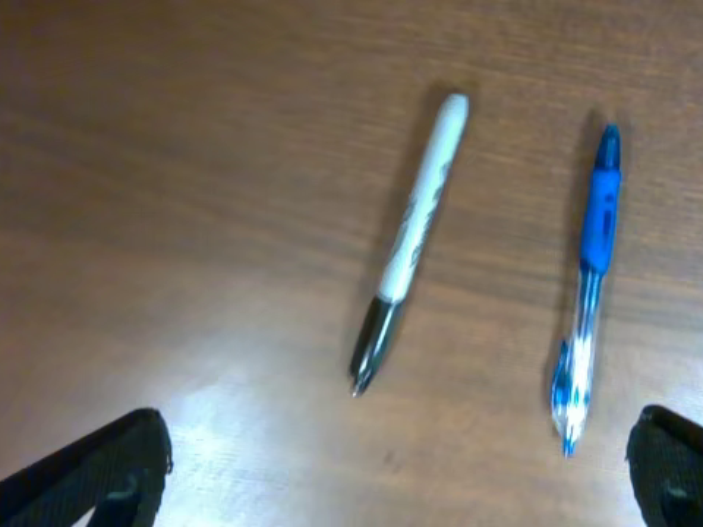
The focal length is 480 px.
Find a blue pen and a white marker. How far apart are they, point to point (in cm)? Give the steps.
Blue pen: pixel (570, 394), depth ≈ 20.9 cm
White marker: pixel (374, 338), depth ≈ 21.3 cm
Gap across the image ≈ 9.0 cm
Depth gap = 21.3 − 20.9 = 0.4 cm
Total distance = √(gap across the image² + depth gap²) = √(9.0² + 0.4²) = 9.0 cm
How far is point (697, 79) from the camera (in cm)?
17.6
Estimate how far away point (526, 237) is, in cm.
19.9
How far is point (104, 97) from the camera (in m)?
0.204
